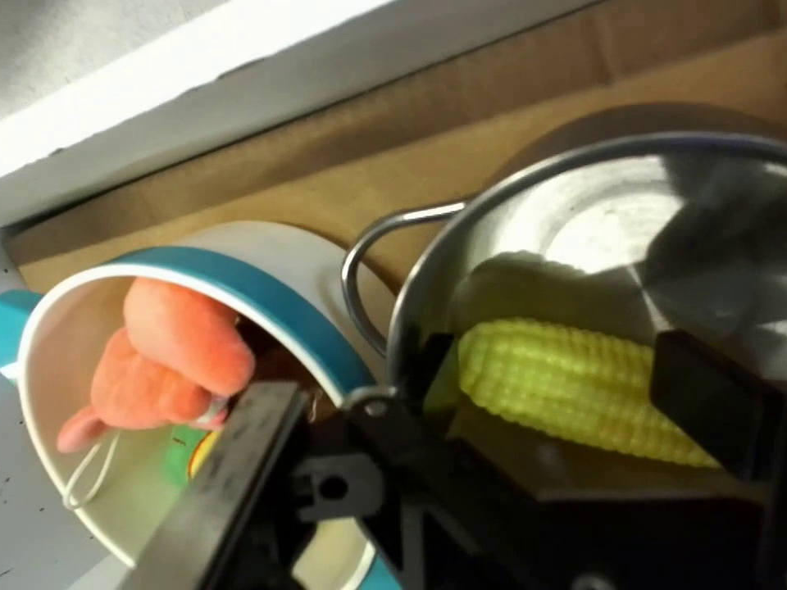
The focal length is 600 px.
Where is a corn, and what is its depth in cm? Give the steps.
Position in the image: (580, 391)
Endpoints: (580, 444), (605, 335)
Size in pixels = √((605 − 580)² + (444 − 335)²) = 112 px
Real size ≈ 3.0 cm
Distance = focal length × real size / size in pixels = 600 × 3.0 / 112 = 16.1 cm
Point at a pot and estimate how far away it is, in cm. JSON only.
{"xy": [611, 233], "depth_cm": 16.2}
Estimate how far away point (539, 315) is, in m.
0.175
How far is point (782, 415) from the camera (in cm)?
11.2
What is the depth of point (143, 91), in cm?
12.3
